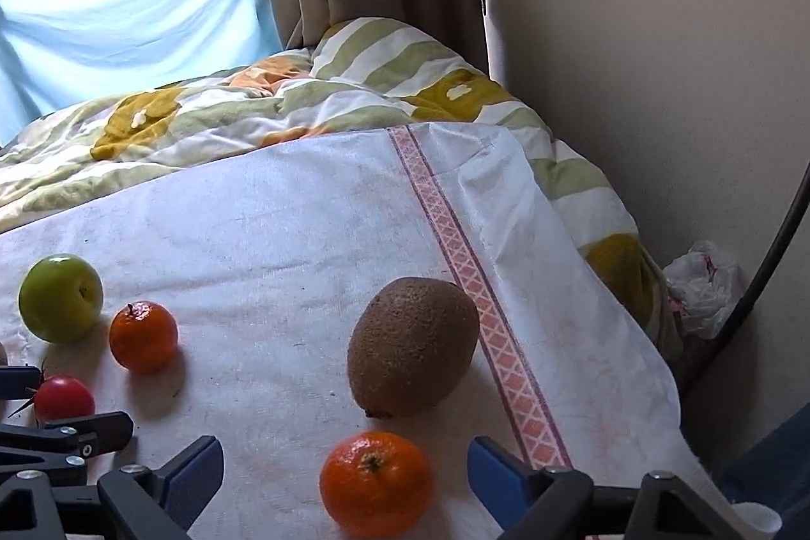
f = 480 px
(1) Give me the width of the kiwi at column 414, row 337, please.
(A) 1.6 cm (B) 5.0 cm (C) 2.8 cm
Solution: (B)
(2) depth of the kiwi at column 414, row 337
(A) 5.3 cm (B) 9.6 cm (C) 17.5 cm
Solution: (C)
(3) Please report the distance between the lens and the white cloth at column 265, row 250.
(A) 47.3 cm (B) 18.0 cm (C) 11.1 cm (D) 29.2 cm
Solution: (D)
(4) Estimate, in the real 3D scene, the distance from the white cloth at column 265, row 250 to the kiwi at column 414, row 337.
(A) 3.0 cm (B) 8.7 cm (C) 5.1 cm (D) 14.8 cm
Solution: (D)
